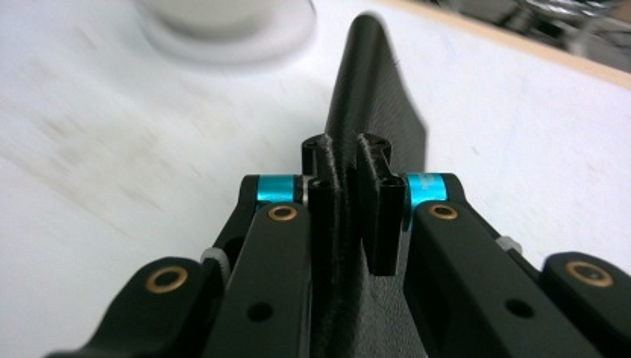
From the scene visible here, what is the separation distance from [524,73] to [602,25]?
7.259ft

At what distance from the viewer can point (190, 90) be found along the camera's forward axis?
267mm

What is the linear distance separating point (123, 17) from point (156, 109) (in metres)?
0.149

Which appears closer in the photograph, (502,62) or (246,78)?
(246,78)

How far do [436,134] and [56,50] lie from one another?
1.078 feet

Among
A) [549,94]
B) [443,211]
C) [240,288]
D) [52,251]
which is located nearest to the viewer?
[240,288]

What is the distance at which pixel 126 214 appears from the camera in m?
0.196

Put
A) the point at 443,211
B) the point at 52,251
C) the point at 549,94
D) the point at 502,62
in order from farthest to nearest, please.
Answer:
the point at 502,62, the point at 549,94, the point at 52,251, the point at 443,211

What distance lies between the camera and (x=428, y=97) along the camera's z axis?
0.283 meters

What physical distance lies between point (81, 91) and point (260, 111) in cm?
14.1

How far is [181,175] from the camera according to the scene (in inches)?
8.50

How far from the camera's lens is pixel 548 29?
65.81 inches

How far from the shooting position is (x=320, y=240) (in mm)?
94

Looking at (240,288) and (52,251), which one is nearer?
(240,288)

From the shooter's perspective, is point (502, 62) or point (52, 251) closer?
point (52, 251)

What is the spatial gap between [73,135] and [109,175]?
0.161 feet

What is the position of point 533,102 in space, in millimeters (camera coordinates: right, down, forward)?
(193, -68, 289)

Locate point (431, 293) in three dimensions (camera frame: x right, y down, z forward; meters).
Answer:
(0.024, 0.024, 0.069)

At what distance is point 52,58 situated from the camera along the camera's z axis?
279 mm

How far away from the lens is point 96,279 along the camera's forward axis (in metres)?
0.172

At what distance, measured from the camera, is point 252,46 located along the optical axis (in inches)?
11.37

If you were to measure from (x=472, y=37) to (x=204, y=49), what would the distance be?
275 millimetres

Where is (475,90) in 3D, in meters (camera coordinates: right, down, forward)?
(0.144, -0.080, 0.295)
